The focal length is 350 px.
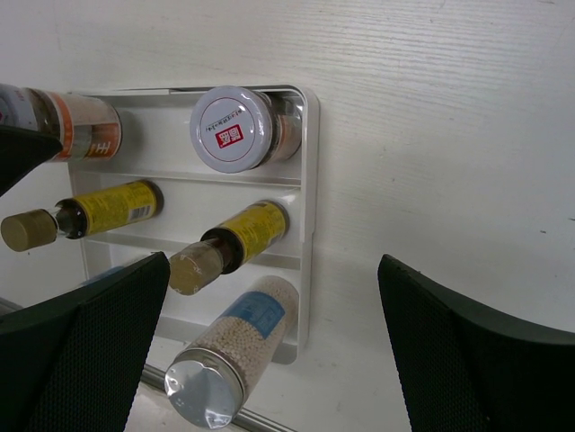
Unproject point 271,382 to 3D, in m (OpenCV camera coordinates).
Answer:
(-0.019, 0.189, 0.412)

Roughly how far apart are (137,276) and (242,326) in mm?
182

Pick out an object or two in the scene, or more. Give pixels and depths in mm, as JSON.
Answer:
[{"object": "silver-capped bottle", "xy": [229, 355], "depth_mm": 258}, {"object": "jar", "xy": [235, 126], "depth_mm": 247}, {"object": "amber bottle", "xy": [229, 247], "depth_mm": 257}]

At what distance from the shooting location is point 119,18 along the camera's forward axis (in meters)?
0.372

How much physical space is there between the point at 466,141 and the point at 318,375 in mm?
281

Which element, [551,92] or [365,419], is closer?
[551,92]

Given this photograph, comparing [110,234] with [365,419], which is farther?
[110,234]

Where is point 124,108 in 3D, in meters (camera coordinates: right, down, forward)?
(-0.180, -0.124, 0.385)

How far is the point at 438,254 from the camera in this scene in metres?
0.318

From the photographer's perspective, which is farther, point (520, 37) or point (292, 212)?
point (292, 212)

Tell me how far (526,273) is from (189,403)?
29.2cm

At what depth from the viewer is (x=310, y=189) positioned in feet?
1.100

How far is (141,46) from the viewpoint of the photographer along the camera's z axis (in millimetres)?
372

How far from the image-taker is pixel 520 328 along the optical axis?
7.3 cm

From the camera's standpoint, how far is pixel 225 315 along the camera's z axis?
30.4 centimetres

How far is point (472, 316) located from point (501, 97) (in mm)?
260

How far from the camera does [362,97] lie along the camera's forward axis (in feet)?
1.017

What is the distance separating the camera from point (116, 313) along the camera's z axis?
0.104 metres
